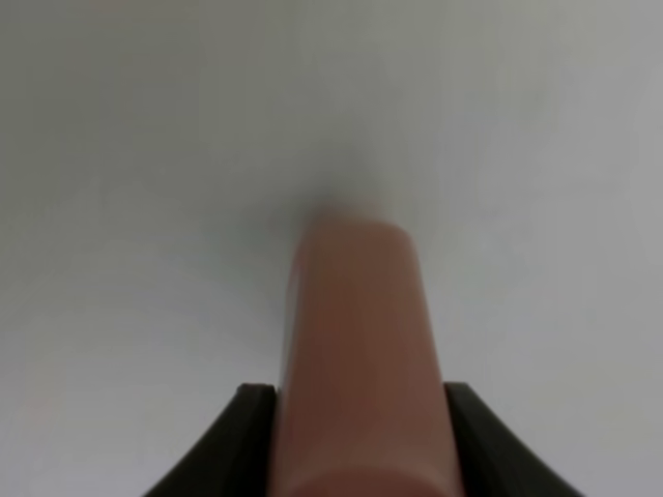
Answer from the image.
### The spot at column 555, row 186 and the spot at column 471, row 162: distance, in inches? Round it.
1 inch

### What's the camera's distance to the spot at column 555, row 97, in inches? Round it.
6 inches

### How far is it from the spot at column 555, row 97 over to the spot at column 521, row 213, in inches? Round it.
1 inch

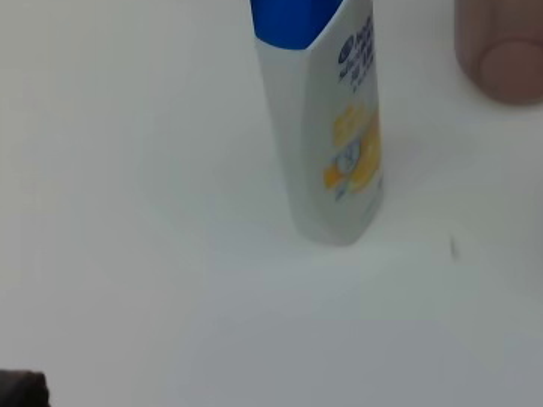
### The shampoo seen at column 315, row 50 and the spot at column 184, row 400: distance, in inches? Round it.
6 inches

### What's the camera's distance to the shampoo seen at column 315, row 50, in inches? Round it.
12 inches

### How far is it from the spot at column 26, row 269 over to the spot at column 256, row 281, in inches? Round it.
4 inches

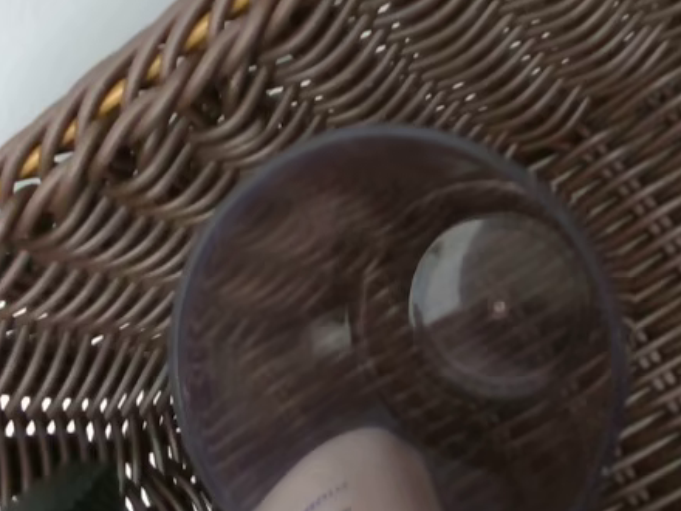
### The pink translucent cup seen at column 398, row 361 and the spot at column 299, row 118: distance, in inches? Round it.
3 inches

### What's the camera's distance to the pink translucent cup seen at column 398, row 361, in inches? Round it.
9 inches

### How far is it from the spot at column 23, row 84 over to the spot at column 466, row 352, in inches? Round it.
6 inches

